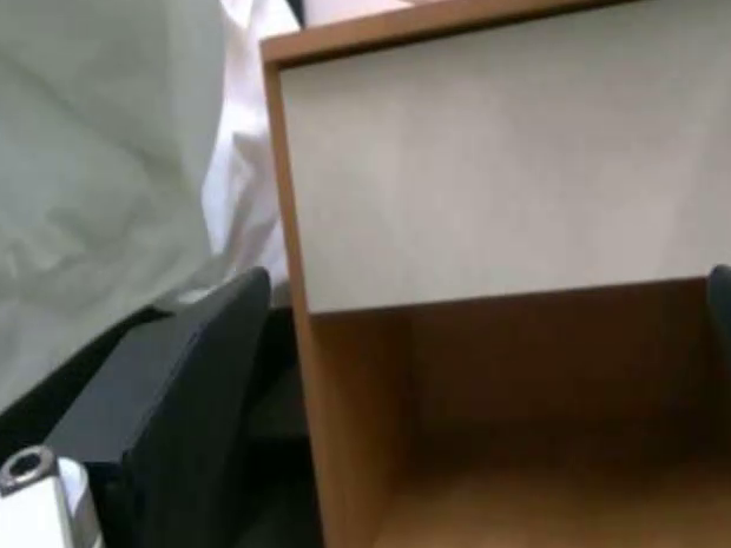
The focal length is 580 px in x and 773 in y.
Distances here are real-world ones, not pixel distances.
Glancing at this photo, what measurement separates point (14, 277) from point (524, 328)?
1.890 feet

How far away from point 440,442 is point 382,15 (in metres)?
0.457

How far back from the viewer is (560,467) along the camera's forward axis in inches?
25.07

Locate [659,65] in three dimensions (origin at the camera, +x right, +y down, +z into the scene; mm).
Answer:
(196, -104, 365)

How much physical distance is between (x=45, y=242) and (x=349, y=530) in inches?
13.15

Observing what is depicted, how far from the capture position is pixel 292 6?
2.503 ft

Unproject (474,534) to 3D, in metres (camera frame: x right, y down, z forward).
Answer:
(0.110, 0.197, 0.572)

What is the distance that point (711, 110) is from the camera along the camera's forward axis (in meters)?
0.360

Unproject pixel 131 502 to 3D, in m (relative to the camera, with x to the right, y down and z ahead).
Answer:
(-0.031, 0.023, 0.082)

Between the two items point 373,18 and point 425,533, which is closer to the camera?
point 373,18

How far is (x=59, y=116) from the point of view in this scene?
0.296 meters

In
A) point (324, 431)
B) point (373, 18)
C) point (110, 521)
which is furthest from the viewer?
point (324, 431)

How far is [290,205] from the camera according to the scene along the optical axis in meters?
0.468

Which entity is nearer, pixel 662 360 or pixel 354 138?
pixel 354 138

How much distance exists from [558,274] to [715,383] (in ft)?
1.167

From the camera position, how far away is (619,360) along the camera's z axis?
2.286ft

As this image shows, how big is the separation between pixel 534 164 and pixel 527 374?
0.383 meters

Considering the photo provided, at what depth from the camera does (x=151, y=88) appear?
1.013 feet

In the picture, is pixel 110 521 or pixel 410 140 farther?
pixel 410 140

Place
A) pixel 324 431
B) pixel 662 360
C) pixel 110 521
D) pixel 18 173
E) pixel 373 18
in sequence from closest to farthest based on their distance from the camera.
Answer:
pixel 110 521
pixel 18 173
pixel 373 18
pixel 324 431
pixel 662 360

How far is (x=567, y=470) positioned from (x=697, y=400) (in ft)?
0.640

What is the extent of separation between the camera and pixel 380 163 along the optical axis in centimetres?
43.9

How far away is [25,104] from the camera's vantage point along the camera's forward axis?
28.3 centimetres
